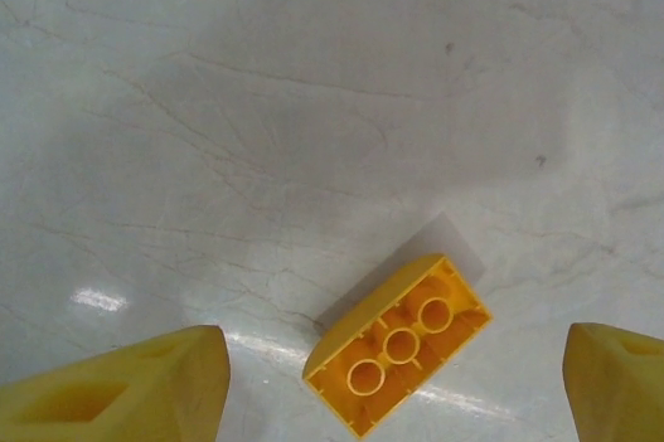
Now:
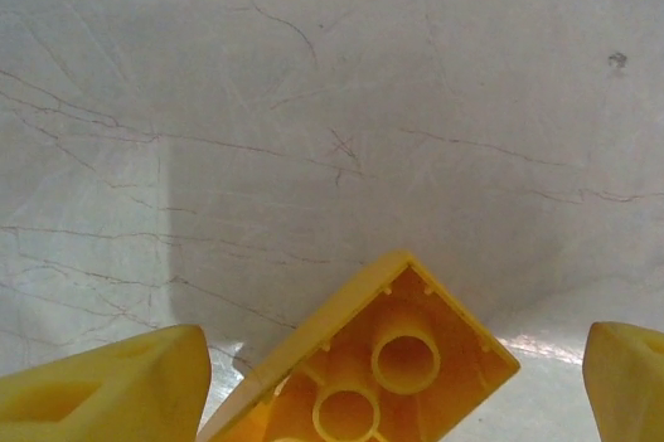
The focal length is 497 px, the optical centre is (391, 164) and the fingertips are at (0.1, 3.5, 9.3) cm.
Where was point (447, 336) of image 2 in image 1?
[457, 301]
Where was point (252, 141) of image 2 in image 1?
[345, 188]
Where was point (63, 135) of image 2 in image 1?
[229, 175]
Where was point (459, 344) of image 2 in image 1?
[463, 305]
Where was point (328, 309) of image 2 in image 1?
[385, 288]
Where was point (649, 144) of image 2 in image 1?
[554, 205]
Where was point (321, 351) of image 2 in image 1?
[393, 307]
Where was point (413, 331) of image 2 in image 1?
[441, 297]
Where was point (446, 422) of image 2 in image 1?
[452, 349]
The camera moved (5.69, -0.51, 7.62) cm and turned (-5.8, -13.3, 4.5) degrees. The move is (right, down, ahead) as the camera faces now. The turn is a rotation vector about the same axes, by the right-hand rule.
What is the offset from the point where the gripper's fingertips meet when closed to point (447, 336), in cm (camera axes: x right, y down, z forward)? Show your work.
In image 1: (457, 301)
Lens distortion: small
With the camera's turn undone = (457, 301) rotated by (5.8, 13.3, -4.5) degrees = (587, 244)
Parallax in x = 587 - 447 = 140 px
Pixels from centre = 587 - 391 = 196 px
Depth = (focal length * move right - pixels from centre * move ahead) / parallax = (497 * 5.69 - 196 * 7.62) / 140 = (2827.93 - 1493.52) / 140 = 1334.41 / 140 = 9.5 cm
Right of the camera = (x - centre x) * depth / focal length = (447 - 391) * 9.5 / 497 = 1.1 cm
Down from the camera = (y - centre y) * depth / focal length = (336 - 164) * 9.5 / 497 = 3.3 cm
Offset = (right, down, depth) - fingertips = (1.1, 3.3, 9.5) - (0.1, 3.5, 9.3) = (1.0, -0.2, 0.2) cm
Would closing now pinch that exact spot? yes
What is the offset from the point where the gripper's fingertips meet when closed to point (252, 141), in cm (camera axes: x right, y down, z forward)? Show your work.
In image 1: (345, 188)
Lens distortion: small
With the camera's turn undone = (345, 188) rotated by (5.8, 13.3, -4.5) degrees = (461, 136)
Parallax in x = 461 - 252 = 209 px
Pixels from centre = 461 - 391 = 70 px
Depth = (focal length * move right - pixels from centre * move ahead) / parallax = (497 * 5.69 - 70 * 7.62) / 209 = (2827.93 - 533.4) / 209 = 2294.53 / 209 = 11.0 cm
Right of the camera = (x - centre x) * depth / focal length = (252 - 391) * 11.0 / 497 = -3.1 cm
Down from the camera = (y - centre y) * depth / focal length = (141 - 164) * 11.0 / 497 = -0.5 cm
Offset = (right, down, depth) - fingertips = (-3.1, -0.5, 11.0) - (0.1, 3.5, 9.3) = (-3.2, -4.0, 1.7) cm
Would closing now pinch that exact spot? no
